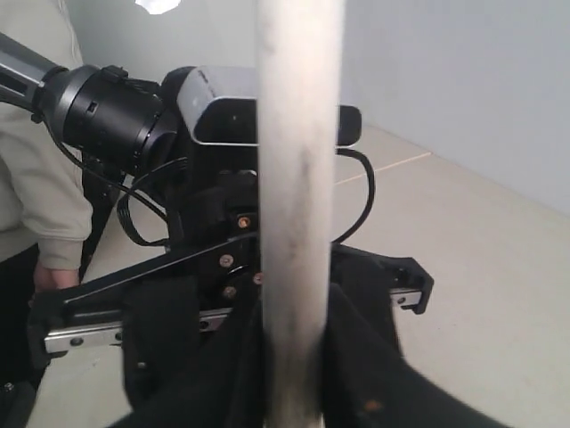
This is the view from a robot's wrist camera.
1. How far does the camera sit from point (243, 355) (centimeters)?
approximately 8.2 centimeters
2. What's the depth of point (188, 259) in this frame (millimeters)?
approximately 174 millimeters
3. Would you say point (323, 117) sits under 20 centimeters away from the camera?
yes
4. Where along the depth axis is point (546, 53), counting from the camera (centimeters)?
approximately 50.3 centimeters
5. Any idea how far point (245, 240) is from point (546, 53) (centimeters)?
approximately 48.6 centimeters
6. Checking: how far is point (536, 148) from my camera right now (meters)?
approximately 0.565 meters
